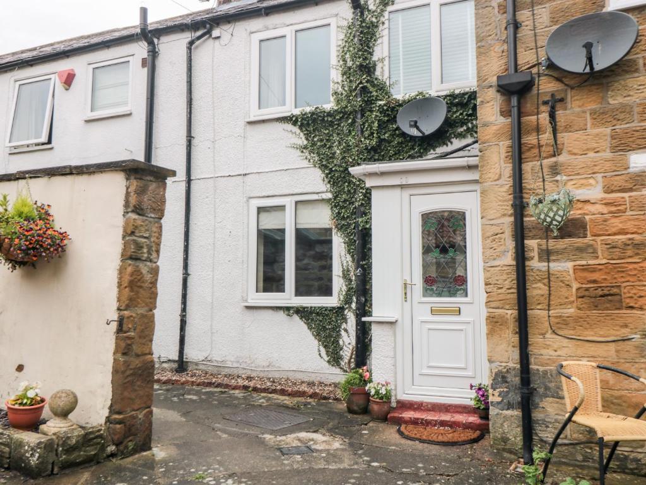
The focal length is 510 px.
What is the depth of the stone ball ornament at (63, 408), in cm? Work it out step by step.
Edges: (63, 389), (63, 428)
Physical size: about 30.8 cm
Apparent size = 428 - 389 = 39 px
Distance from the camera = focal length * physical size / apparent size = 510 * 30.8 / 39 = 402.8 cm
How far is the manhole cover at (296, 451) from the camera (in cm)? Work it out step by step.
Edges: (279, 451), (312, 449)
Physical size: about 30.4 cm
Apparent size = sqrt((312 - 279)^2 + (451 - 449)^2) = 33 px
Distance from the camera = focal length * physical size / apparent size = 510 * 30.4 / 33 = 469.8 cm
